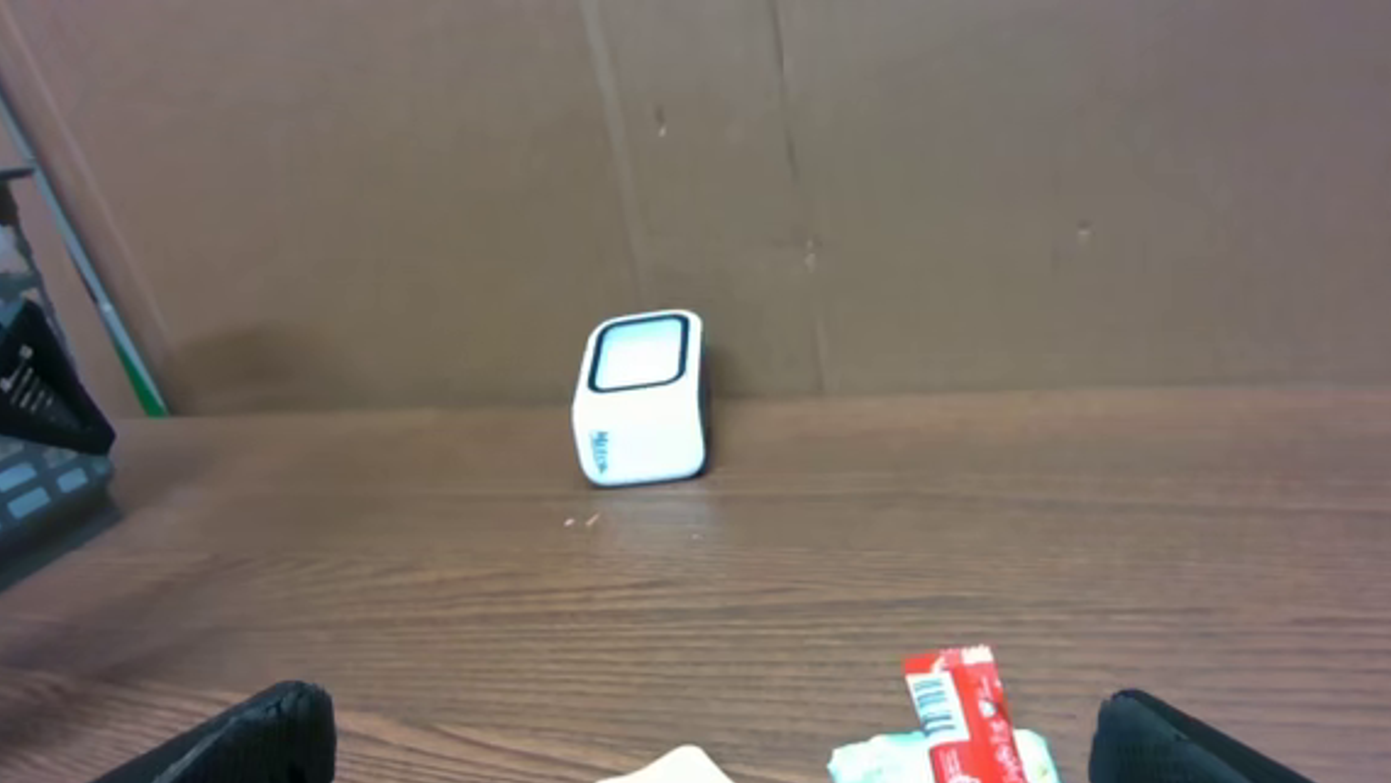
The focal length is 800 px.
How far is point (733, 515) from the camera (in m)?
0.495
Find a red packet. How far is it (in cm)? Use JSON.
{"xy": [950, 674], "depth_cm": 28.8}
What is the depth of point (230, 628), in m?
0.480
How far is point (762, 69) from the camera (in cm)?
54.9
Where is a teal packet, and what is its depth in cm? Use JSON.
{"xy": [884, 781], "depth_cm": 26.5}
